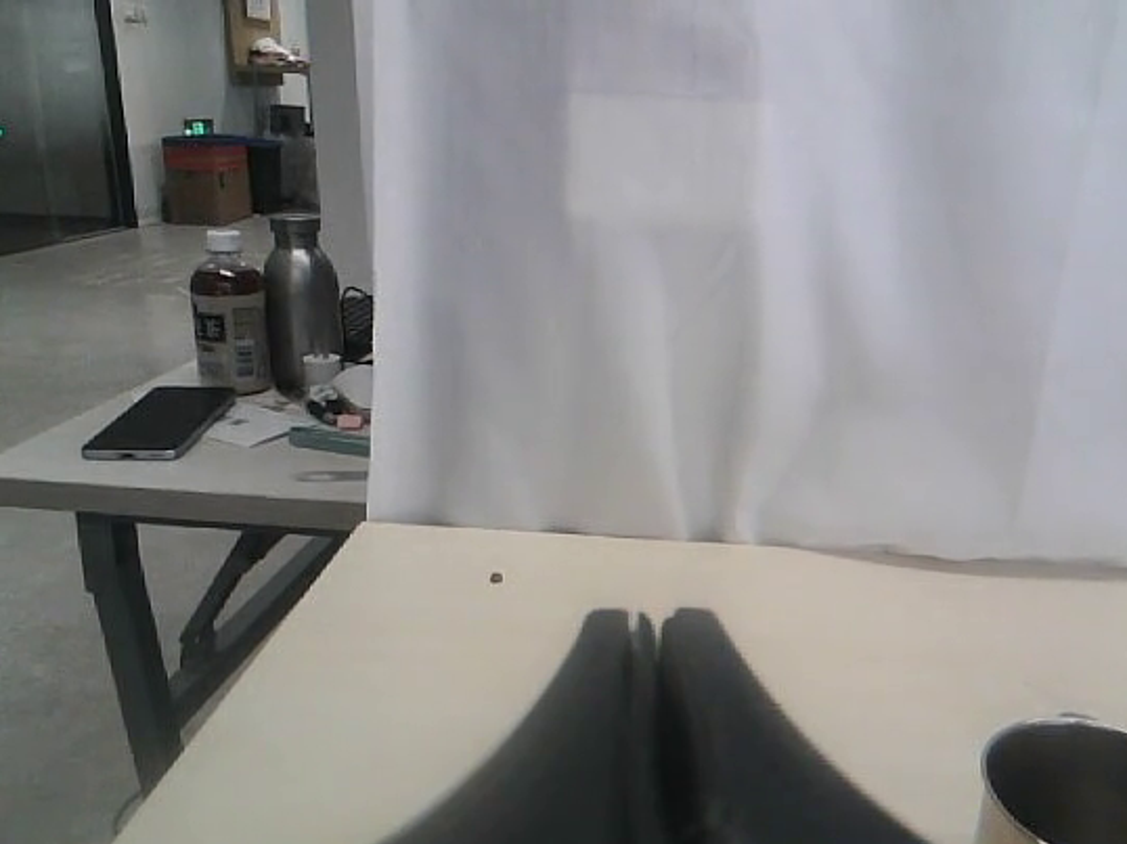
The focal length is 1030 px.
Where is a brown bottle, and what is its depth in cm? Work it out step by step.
Location: (229, 323)
Edge pixels: (223, 232), (235, 391)
Apparent span = √((235 - 223)² + (391 - 232)²) = 159 px
Physical span ≈ 15.8 cm
Depth = focal length × physical span / apparent span = 1030 × 15.8 / 159 = 102.4 cm
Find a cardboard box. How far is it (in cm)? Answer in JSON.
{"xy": [204, 166], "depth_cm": 462.8}
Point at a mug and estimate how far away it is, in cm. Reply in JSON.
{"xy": [1102, 828], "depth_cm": 39.6}
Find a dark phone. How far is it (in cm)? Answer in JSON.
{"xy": [162, 424], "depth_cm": 91.9}
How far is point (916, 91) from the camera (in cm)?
60.8
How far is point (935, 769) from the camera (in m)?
0.492
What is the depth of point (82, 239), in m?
4.714
